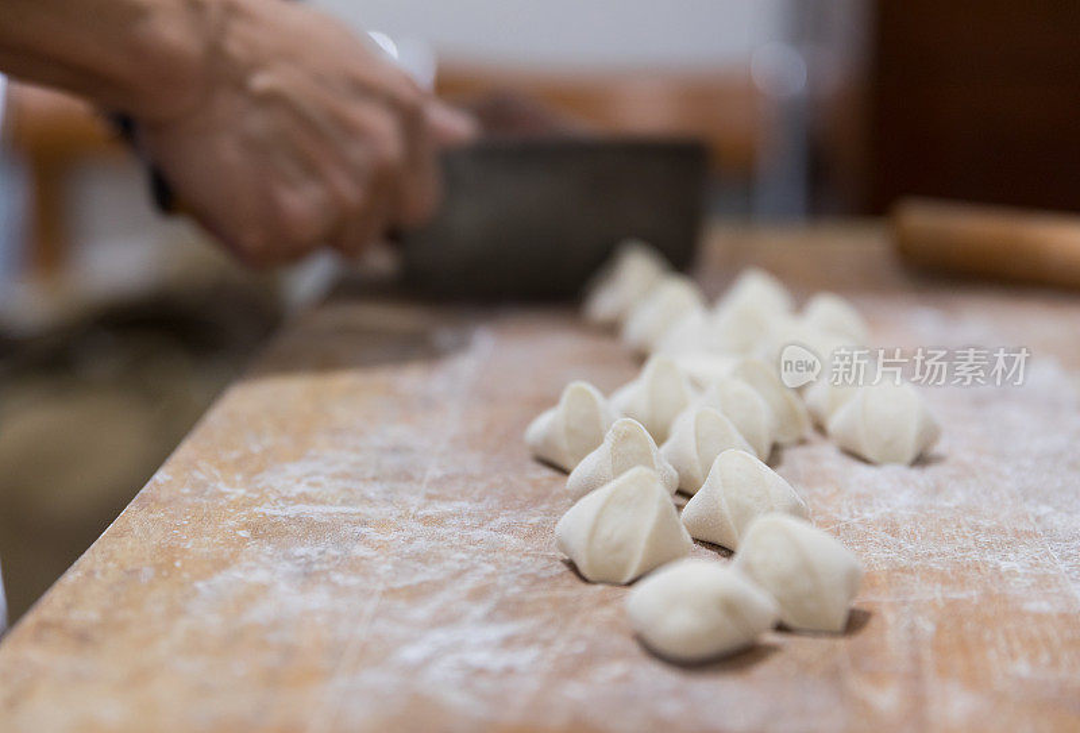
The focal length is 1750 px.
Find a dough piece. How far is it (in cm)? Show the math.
Position in the image: (699, 610)
Edges: (627, 609), (778, 612)
Span in the image = sqrt((778 - 627)^2 + (612 - 609)^2) = 151 px
Actual span: about 3.3 cm
Distance = focal length * actual span / span in the image = 1750 * 3.3 / 151 = 38.2 cm
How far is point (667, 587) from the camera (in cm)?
38.4
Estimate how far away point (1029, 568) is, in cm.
42.6
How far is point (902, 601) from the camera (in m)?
0.41
